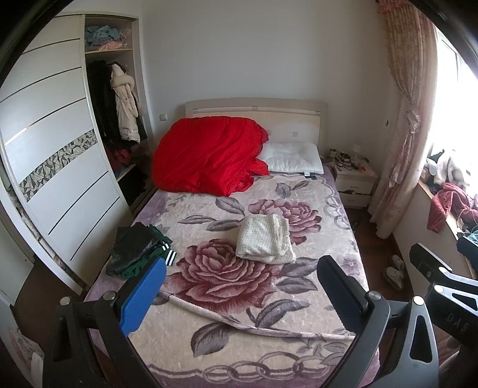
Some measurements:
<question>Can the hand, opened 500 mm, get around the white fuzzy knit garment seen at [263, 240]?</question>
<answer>yes</answer>
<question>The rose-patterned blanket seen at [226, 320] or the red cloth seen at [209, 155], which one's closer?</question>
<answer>Going with the rose-patterned blanket.</answer>
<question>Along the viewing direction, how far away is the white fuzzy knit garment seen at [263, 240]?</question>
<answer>81.3 cm or so.</answer>
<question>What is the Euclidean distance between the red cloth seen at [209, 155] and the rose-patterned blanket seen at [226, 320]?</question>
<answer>approx 100.5 cm</answer>
